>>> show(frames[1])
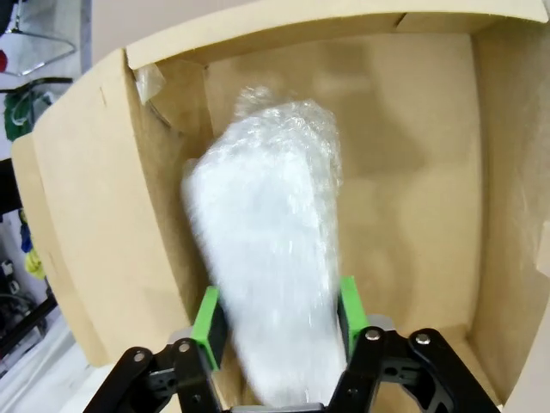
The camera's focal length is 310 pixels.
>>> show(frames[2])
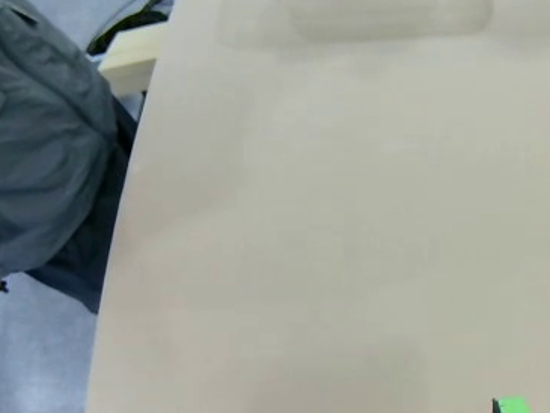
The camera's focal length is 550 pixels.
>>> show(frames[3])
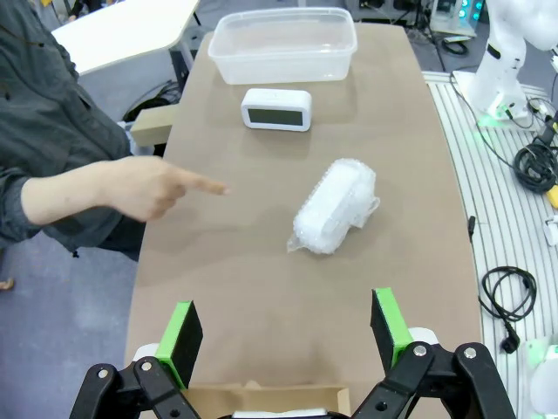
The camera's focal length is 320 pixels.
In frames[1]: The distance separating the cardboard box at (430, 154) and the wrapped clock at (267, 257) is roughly 13 cm.
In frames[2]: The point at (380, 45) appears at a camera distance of 60 cm.
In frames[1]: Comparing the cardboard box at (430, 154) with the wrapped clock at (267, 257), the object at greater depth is the cardboard box.
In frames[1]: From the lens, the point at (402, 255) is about 21 cm away.
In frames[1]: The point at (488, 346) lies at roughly 18 cm from the camera.
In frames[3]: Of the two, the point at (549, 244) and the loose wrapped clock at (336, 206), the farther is the point at (549, 244).
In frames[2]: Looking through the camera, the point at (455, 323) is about 45 cm away.
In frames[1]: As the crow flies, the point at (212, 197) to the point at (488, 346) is 22 cm.
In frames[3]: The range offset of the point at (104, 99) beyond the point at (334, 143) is 150 cm.
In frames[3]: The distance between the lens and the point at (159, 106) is 193 cm.
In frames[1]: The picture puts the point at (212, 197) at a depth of 12 cm.
